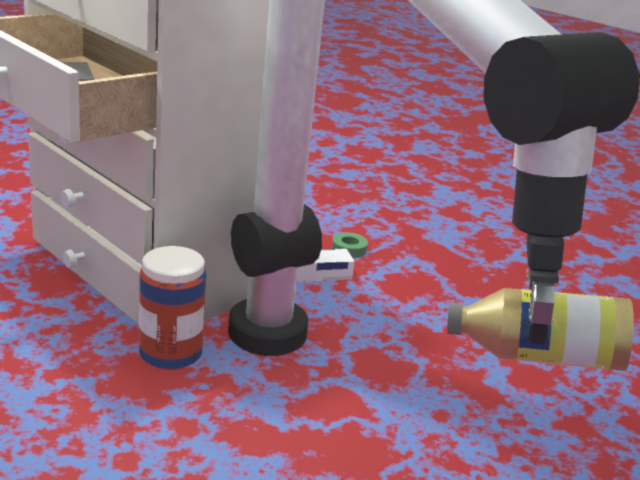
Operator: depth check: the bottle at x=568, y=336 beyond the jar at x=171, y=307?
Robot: No.
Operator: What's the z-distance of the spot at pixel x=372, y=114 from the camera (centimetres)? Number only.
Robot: 225.7
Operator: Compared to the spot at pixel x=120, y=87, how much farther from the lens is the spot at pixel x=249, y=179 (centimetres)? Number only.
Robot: 18.8
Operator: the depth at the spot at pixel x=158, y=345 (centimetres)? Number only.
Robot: 114.2
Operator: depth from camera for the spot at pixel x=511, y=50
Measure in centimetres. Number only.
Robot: 71.1
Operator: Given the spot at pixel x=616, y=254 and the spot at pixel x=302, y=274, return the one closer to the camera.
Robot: spot at pixel x=302, y=274
